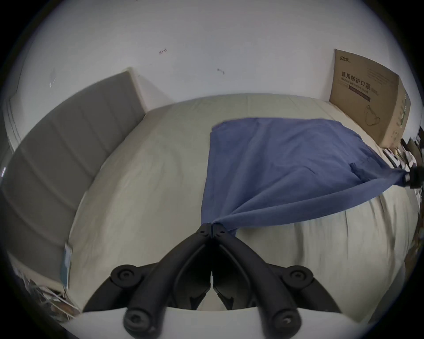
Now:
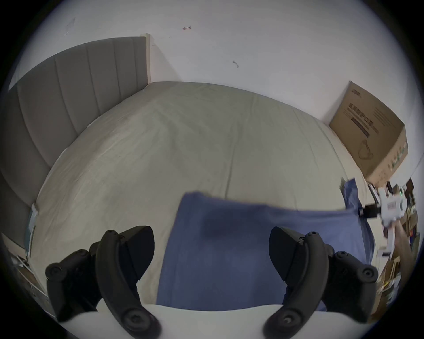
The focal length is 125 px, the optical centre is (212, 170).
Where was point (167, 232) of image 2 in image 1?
hidden
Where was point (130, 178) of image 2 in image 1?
[149, 209]
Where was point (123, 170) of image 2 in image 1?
[142, 203]
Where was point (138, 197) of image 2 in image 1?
[159, 225]
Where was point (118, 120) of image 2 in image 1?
[127, 158]
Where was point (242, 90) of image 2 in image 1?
[234, 94]
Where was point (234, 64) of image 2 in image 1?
[218, 72]
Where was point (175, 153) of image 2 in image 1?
[183, 178]
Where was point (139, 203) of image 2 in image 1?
[161, 230]
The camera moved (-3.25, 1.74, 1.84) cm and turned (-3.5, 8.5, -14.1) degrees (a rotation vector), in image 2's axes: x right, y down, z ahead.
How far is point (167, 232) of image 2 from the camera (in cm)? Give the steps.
In image 1: hidden, so can't triangulate
Estimated depth ≈ 16.4 cm
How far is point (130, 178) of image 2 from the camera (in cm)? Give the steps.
In image 1: (149, 209)
Lens distortion: too large to triangulate
Estimated depth ≈ 21.0 cm
